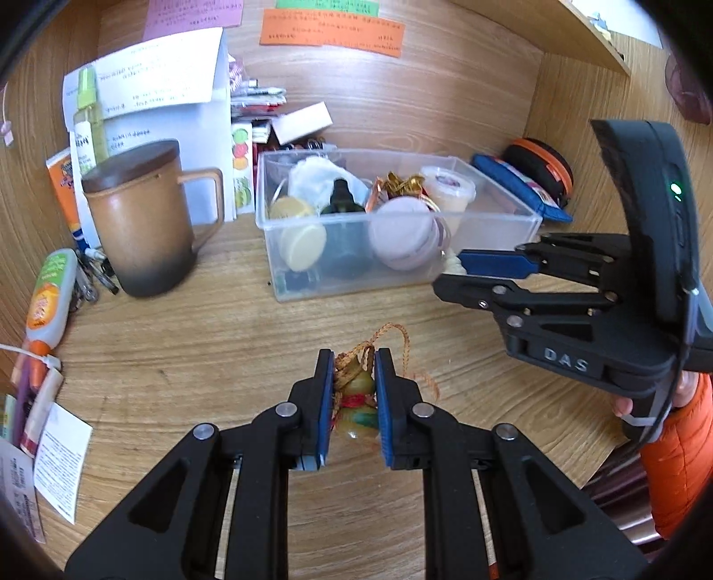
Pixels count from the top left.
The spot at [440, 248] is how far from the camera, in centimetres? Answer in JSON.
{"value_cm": 20.9}
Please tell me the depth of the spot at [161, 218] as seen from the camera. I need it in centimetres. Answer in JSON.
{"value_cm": 15.3}
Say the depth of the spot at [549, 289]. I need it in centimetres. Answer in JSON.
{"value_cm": 26.2}
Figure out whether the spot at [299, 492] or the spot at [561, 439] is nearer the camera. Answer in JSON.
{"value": "spot at [299, 492]"}
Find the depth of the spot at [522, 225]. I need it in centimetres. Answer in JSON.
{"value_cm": 21.3}
